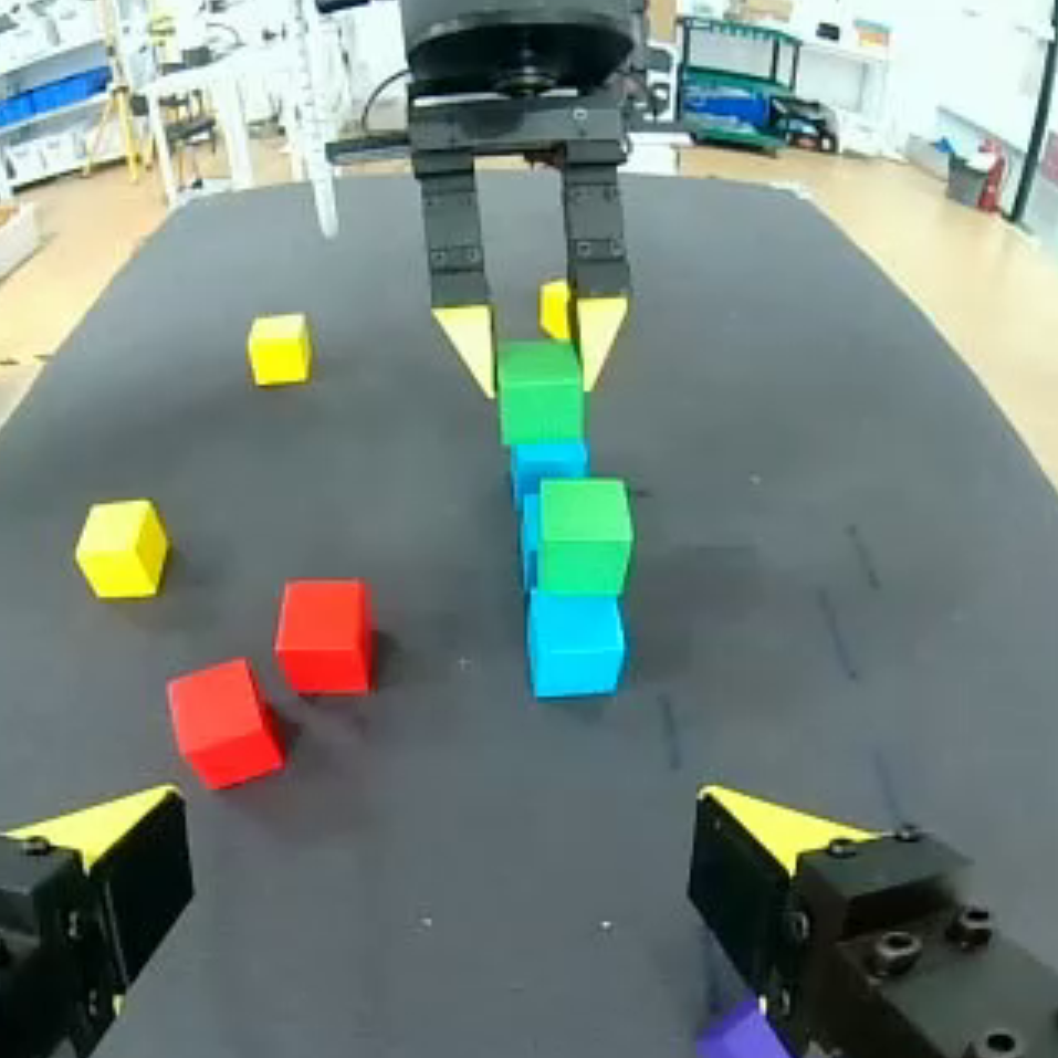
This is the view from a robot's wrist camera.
If the arm is centered on the red cube at pixel (323,635) and needs to be centered on the yellow cube at pixel (124,545), does it move right or left in the camera view? Left.
Scanning the photo from left to right, which object comes up first: the yellow cube at pixel (124,545) or the green cube at pixel (588,535)? The yellow cube.
Which side edge of the image is the green cube at pixel (588,535) not nearer to than the red cube at pixel (323,635), right or left? Left.
